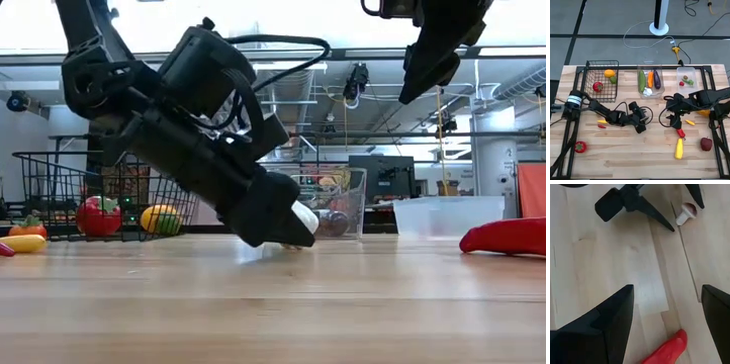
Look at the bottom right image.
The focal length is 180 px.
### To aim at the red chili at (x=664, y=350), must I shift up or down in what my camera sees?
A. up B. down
B

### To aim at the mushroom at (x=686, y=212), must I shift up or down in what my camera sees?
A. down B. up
B

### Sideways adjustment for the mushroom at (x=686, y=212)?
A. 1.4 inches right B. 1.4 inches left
A

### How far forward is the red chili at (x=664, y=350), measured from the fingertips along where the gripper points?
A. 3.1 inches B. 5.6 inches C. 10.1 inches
A

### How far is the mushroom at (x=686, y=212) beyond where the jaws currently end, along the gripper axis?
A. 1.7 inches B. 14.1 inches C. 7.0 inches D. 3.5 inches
C

